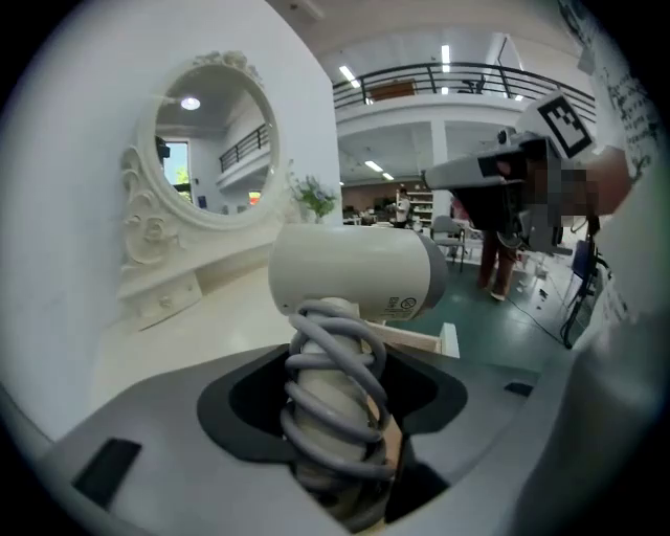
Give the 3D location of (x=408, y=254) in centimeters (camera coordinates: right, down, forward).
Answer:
(4.3, -0.8, 8.6)

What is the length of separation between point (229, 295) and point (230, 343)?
17.4 centimetres

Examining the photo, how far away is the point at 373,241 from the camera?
0.287 feet

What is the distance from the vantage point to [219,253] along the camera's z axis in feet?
1.20

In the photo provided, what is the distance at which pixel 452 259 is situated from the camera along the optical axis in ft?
8.31

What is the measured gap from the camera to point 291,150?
613mm

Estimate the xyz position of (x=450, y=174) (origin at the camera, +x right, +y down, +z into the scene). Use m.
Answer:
(0.110, -0.089, 0.117)

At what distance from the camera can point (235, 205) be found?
47.8cm

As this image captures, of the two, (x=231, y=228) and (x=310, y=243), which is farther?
(x=231, y=228)

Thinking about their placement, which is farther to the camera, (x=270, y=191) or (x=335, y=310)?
(x=270, y=191)

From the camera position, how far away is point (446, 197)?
2206 mm

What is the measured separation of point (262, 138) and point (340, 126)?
3.13 metres

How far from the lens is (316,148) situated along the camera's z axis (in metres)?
0.79

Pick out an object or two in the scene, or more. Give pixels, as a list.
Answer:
- handle (335, 403)

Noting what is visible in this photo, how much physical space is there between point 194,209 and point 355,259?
507mm

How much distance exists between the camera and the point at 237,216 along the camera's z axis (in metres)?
0.47

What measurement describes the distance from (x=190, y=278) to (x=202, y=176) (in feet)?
1.08

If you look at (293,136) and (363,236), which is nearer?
(363,236)
